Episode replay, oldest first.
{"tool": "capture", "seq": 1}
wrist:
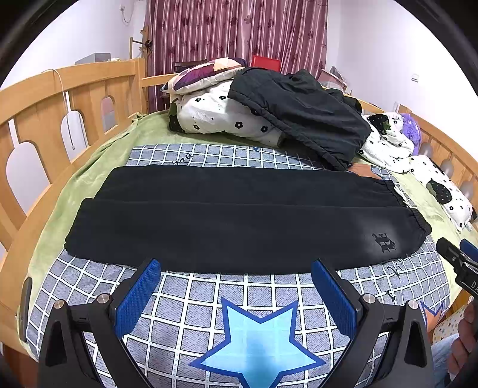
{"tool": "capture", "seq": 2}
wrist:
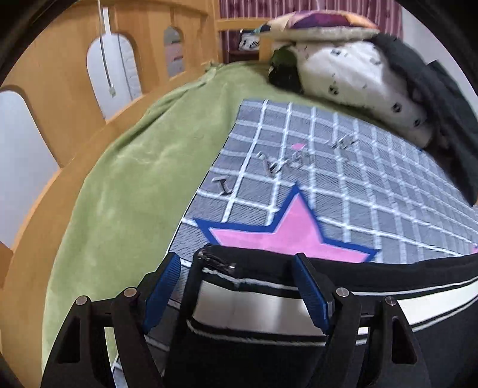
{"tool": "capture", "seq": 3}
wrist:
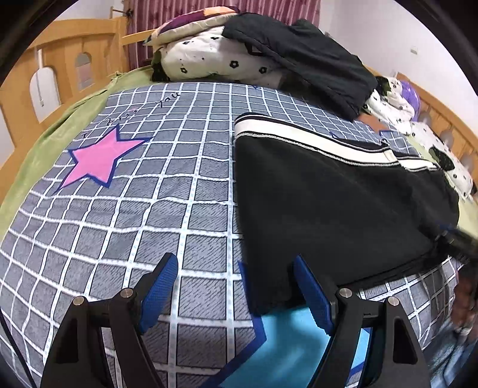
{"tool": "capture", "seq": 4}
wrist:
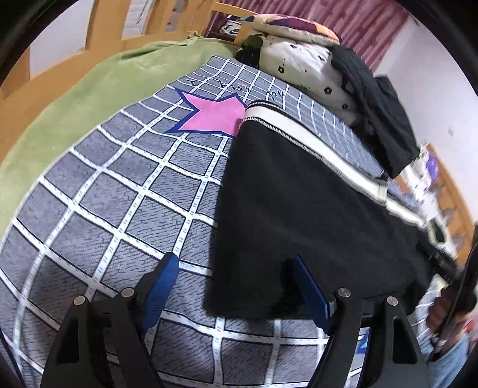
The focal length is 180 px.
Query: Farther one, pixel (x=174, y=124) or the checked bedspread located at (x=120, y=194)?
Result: pixel (x=174, y=124)
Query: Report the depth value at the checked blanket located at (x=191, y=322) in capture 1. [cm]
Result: approx. 21.1 centimeters
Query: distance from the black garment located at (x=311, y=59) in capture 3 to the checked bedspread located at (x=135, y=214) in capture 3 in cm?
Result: approx. 55.4 centimeters
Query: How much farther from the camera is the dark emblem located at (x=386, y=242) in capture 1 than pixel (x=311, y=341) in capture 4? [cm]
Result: 20.3 centimeters
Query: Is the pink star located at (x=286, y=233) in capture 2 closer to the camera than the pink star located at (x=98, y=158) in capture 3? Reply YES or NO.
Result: YES
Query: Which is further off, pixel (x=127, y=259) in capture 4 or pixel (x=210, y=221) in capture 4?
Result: pixel (x=210, y=221) in capture 4
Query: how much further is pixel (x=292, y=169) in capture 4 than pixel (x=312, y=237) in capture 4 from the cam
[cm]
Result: approx. 3.3 centimeters
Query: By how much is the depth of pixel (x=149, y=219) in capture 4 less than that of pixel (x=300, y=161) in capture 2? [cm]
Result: 11.2 centimeters
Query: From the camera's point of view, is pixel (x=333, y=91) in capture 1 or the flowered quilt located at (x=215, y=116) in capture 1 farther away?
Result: pixel (x=333, y=91) in capture 1
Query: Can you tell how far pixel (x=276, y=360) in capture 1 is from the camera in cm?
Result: approx. 17.3 centimeters
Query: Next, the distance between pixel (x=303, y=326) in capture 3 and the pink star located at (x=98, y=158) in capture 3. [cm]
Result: approx. 33.9 centimeters
